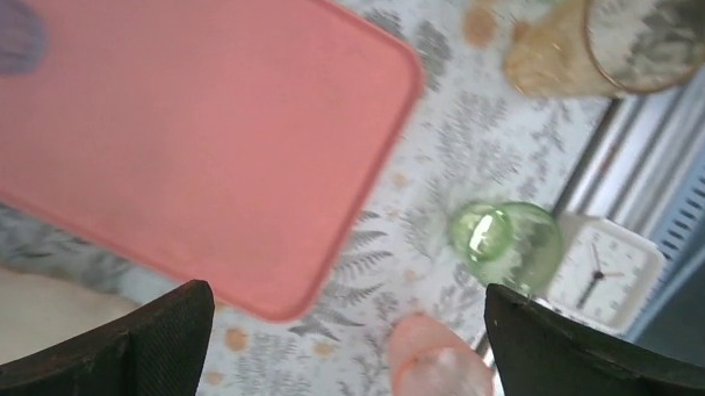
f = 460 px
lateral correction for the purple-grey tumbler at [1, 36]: 24.8cm left
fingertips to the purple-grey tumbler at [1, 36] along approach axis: 23.0cm
